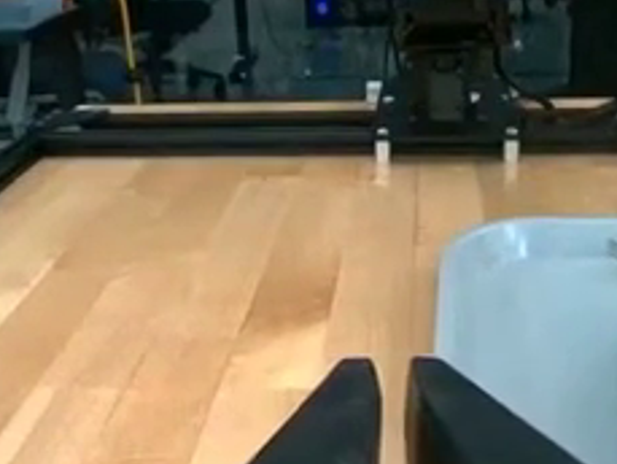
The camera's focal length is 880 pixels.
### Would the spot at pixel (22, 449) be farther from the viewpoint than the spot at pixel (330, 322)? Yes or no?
No.

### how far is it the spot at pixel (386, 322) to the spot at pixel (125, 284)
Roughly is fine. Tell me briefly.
The distance is about 0.17 metres.

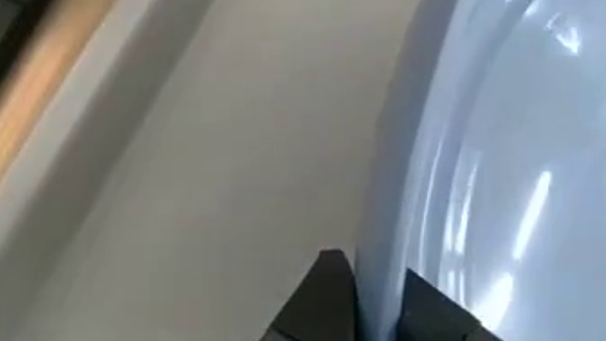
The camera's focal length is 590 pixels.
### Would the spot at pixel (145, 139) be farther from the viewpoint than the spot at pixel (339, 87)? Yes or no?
No.

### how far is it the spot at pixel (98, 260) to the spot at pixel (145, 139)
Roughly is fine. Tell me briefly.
The distance is about 0.04 metres.

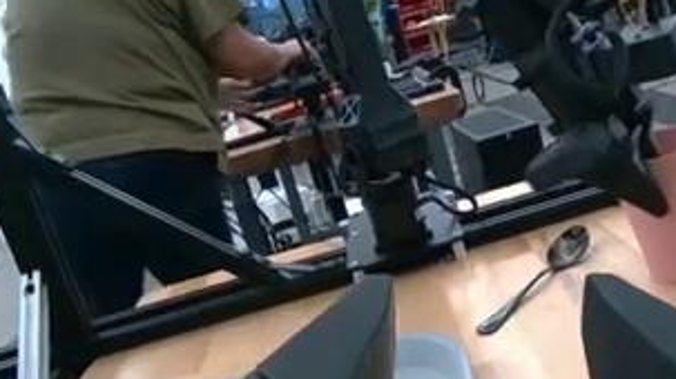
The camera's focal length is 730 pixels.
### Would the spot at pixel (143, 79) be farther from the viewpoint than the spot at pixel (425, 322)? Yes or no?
Yes.

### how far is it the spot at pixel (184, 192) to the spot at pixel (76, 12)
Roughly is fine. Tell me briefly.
The distance is about 0.39 metres.

